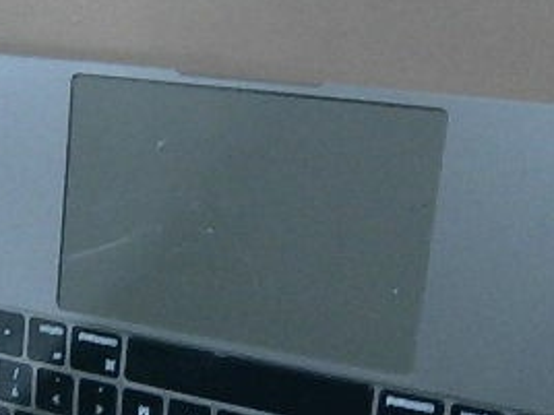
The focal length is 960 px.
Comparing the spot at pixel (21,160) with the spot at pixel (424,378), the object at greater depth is the spot at pixel (21,160).
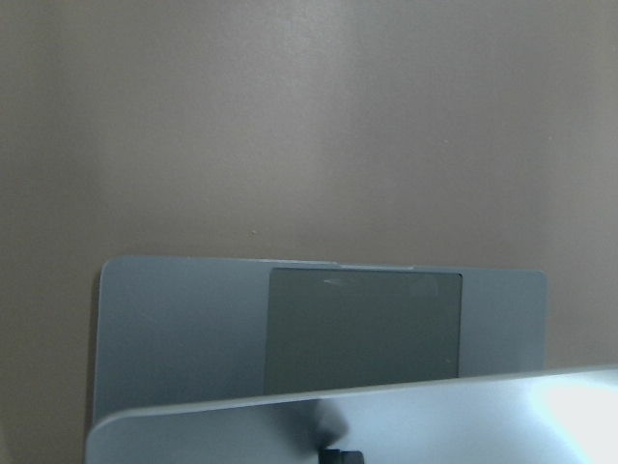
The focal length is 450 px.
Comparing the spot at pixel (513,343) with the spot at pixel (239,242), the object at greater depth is the spot at pixel (513,343).
